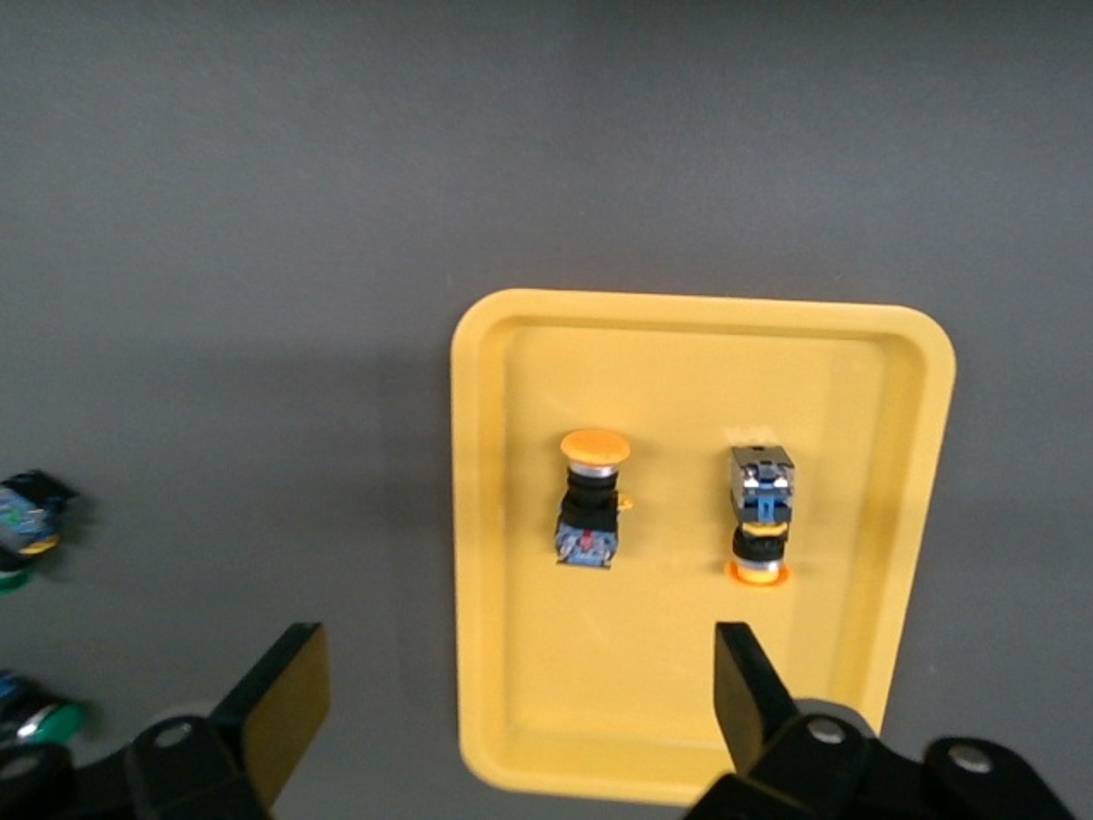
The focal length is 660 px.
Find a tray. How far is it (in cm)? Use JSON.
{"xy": [683, 720], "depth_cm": 45.3}
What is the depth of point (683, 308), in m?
0.35
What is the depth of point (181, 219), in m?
0.39
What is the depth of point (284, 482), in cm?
42.9
